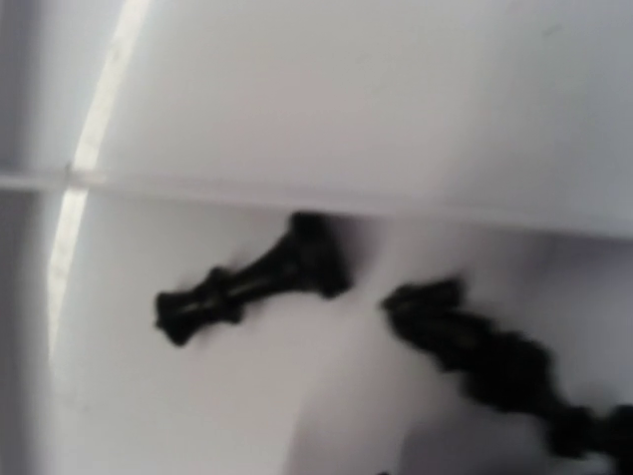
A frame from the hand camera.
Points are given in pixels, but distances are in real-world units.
As the crow flies, the spot at pixel 272,117 to the spot at pixel 466,74 is 1.6 inches.
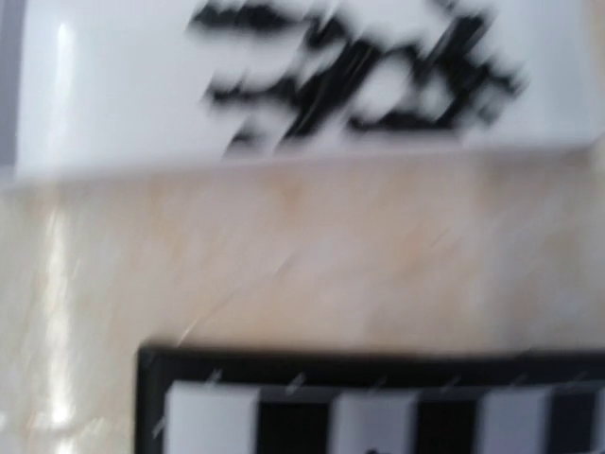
As the crow flies, the spot at pixel 297,395 to the spot at pixel 394,331 is 2.1 inches.
